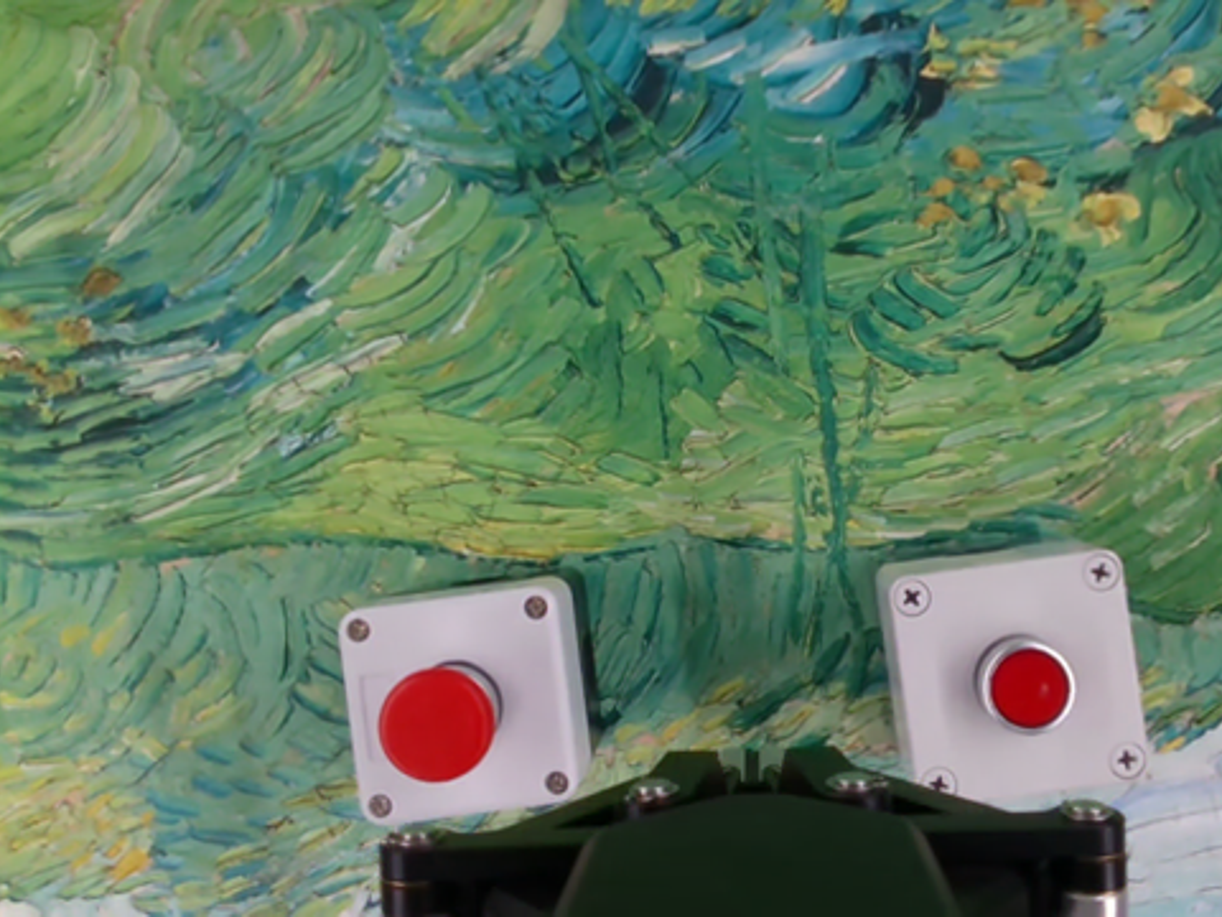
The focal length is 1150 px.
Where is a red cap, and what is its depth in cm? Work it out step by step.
Position in the image: (436, 722)
Endpoints: (380, 723), (495, 723)
Size in pixels = 495 - 380 = 115 px
True size ≈ 3.4 cm
Depth = focal length · true size / size in pixels = 1150 · 3.4 / 115 = 34.0 cm
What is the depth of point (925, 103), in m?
0.44
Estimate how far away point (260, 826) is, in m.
0.45
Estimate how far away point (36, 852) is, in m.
0.44
